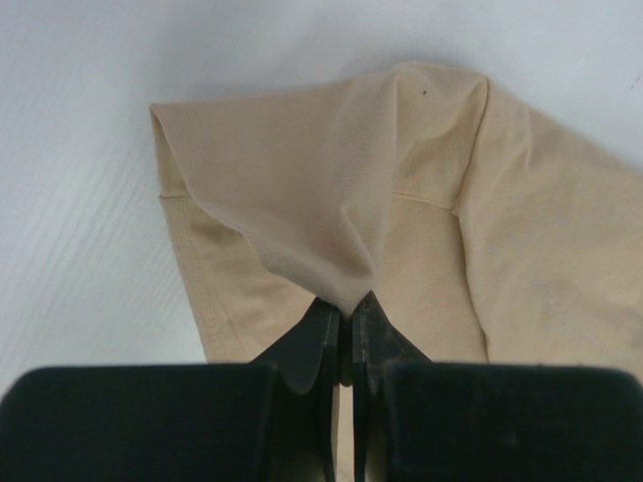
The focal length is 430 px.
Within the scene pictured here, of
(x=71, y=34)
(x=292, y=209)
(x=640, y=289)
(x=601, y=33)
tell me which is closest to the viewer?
(x=292, y=209)

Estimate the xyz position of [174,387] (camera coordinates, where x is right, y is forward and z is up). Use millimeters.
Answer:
(-11, 34, -11)

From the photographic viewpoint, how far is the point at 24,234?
0.21 m

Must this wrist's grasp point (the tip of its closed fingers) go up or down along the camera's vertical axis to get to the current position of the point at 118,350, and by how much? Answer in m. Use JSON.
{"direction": "down", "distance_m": 0.038}

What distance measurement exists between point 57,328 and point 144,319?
40mm

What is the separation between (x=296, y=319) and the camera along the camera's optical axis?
22.7 cm

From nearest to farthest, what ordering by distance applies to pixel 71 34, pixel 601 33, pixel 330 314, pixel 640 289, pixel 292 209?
pixel 330 314
pixel 292 209
pixel 71 34
pixel 601 33
pixel 640 289

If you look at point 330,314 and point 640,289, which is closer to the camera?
point 330,314

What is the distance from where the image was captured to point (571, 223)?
238 mm

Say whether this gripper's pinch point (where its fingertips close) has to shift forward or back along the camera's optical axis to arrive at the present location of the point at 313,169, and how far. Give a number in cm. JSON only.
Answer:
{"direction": "forward", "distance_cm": 2.5}

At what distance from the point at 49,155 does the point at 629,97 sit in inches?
11.62

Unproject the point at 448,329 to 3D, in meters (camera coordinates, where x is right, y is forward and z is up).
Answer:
(0.074, 0.246, -0.052)

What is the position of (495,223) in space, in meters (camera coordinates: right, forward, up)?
(0.095, 0.230, 0.010)

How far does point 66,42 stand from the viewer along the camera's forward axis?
0.19 m

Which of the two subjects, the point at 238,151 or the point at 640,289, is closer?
the point at 238,151

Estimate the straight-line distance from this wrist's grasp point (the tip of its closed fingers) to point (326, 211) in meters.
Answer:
0.03

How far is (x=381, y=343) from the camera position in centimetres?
9.2

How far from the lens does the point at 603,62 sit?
220mm

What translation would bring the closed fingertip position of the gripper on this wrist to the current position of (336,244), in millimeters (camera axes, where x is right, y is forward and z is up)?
(-2, 2, 17)

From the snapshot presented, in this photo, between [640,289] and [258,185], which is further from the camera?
[640,289]

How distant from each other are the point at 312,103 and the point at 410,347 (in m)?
0.13

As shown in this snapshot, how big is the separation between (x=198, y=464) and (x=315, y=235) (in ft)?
0.42

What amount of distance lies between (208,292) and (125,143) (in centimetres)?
7.9

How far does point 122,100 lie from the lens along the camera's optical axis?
198mm

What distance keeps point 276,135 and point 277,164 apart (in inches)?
0.53

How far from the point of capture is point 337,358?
9.5cm

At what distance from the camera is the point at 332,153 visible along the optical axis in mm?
174
